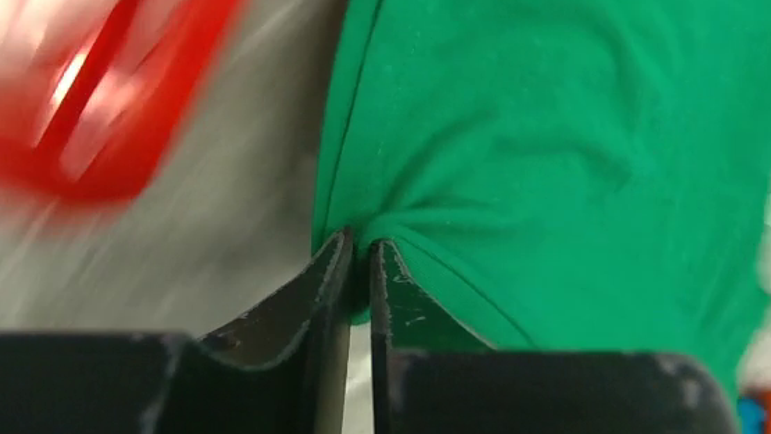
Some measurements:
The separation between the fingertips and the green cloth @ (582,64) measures 8.7 inches.
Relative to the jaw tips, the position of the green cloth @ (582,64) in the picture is higher.
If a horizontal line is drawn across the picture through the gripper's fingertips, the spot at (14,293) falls below it.
